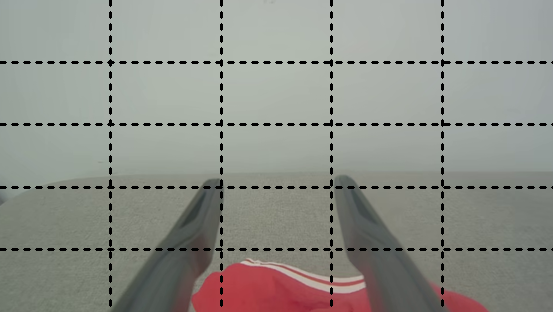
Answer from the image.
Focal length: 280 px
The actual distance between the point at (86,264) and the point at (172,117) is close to 36.3 cm.
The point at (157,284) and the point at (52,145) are 72.5 cm apart.
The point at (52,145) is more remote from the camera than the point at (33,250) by 31.2 cm.
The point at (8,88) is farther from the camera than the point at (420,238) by 25.6 cm.
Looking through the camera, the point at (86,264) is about 28.9 cm away.
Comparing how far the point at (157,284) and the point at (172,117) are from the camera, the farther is the point at (172,117).
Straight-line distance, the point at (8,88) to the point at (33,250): 43.9 cm.
